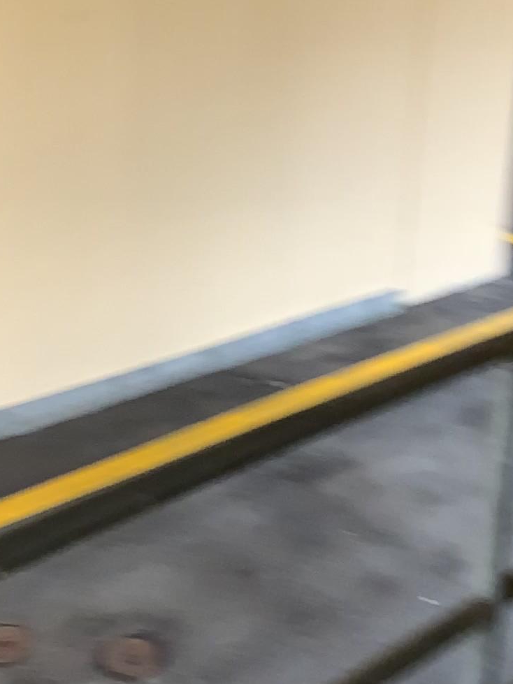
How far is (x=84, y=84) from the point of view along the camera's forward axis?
15.5 feet

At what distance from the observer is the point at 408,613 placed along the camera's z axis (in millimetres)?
3980

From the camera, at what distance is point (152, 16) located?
4781 millimetres

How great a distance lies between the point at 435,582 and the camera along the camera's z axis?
13.7 ft

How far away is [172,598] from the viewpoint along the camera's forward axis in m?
4.04

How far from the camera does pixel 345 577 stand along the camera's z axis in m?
4.21
